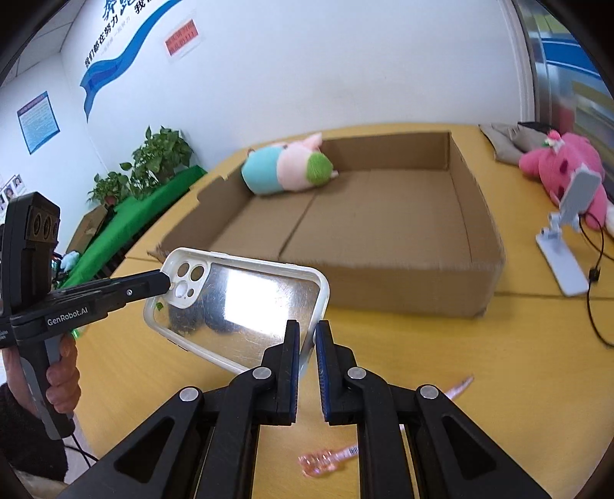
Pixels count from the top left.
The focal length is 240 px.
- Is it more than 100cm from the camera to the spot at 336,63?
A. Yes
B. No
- B. No
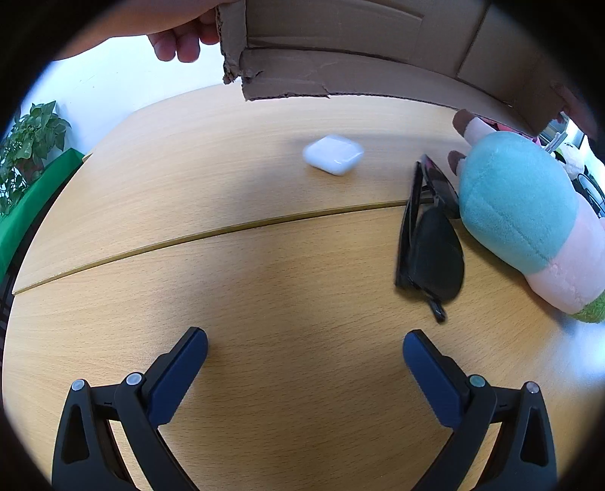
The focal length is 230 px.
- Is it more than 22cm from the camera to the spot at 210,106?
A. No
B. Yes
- B. Yes
